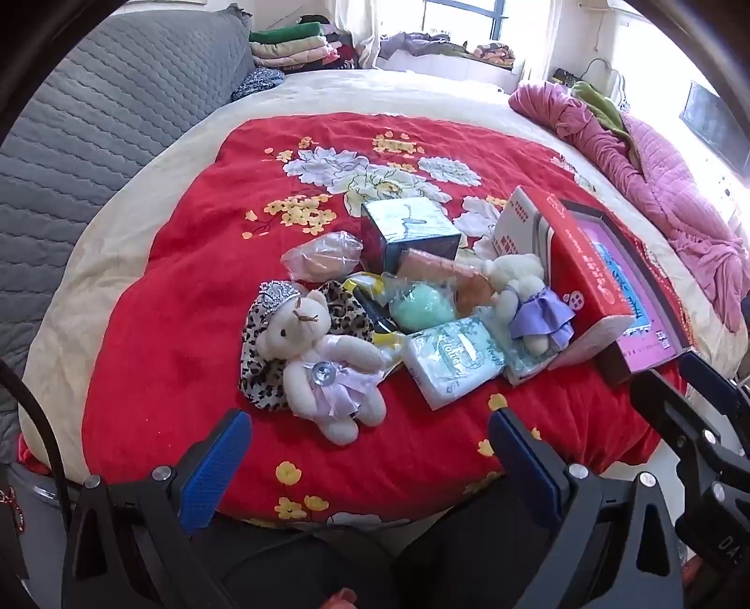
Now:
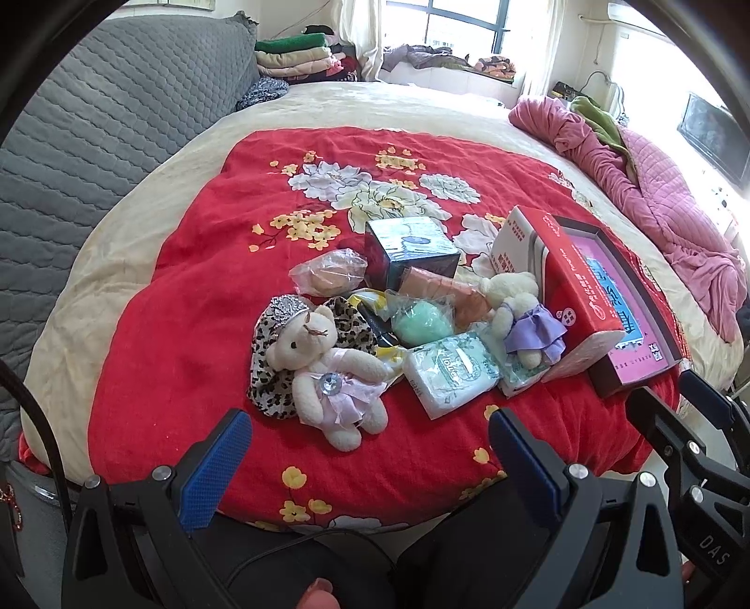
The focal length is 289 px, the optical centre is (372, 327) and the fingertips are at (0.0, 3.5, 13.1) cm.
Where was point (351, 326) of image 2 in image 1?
[346, 311]
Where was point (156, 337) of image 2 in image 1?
[148, 331]
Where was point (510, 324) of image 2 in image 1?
[515, 308]
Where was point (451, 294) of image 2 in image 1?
[452, 277]
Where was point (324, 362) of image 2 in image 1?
[317, 350]
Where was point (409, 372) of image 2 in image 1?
[409, 360]
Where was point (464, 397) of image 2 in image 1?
[467, 385]
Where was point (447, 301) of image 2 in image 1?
[448, 284]
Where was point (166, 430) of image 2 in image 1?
[159, 427]
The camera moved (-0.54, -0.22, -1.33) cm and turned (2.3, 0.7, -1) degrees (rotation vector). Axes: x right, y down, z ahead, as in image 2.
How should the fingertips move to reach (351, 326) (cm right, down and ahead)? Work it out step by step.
Same point in image 1: (346, 311)
Lens distortion: small
Corrected for the turn = (346, 311) rotated by (-2.3, -0.7, 1) degrees = (343, 322)
Disparity in x = 343 - 351 = -8 px, too small to triangulate
Depth by eye ~ 21.6 cm
Right of the camera = (x - centre x) * depth / focal length = (351 - 372) * 21.6 / 289 = -1.6 cm
Down from the camera = (y - centre y) * depth / focal length = (326 - 327) * 21.6 / 289 = -0.1 cm
Offset = (right, down, depth) - fingertips = (-1.6, -0.1, 21.6) - (0.0, 3.5, 13.1) = (-1.6, -3.6, 8.5) cm
Between the fingers? no
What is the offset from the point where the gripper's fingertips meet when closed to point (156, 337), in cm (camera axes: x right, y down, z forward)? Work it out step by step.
Same point in image 1: (148, 331)
Lens distortion: too large to triangulate
Depth by eye ~ 23.3 cm
Right of the camera ~ -22.0 cm
Down from the camera ~ 0.9 cm
Offset = (right, down, depth) - fingertips = (-22.0, 0.9, 23.3) - (0.0, 3.5, 13.1) = (-22.0, -2.6, 10.2) cm
Between the fingers? no
